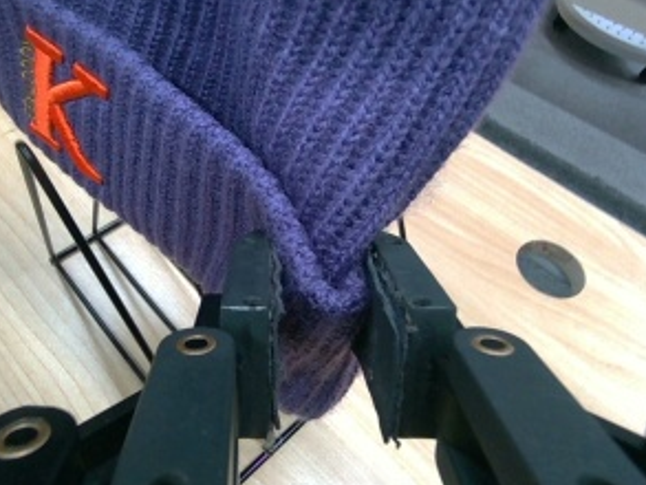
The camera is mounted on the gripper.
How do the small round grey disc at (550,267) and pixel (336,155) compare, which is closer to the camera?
pixel (336,155)
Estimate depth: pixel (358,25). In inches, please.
2.9
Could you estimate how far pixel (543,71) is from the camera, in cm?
156.2
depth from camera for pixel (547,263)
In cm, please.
37.2
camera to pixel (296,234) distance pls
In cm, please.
8.4
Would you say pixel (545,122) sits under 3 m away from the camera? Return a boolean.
true
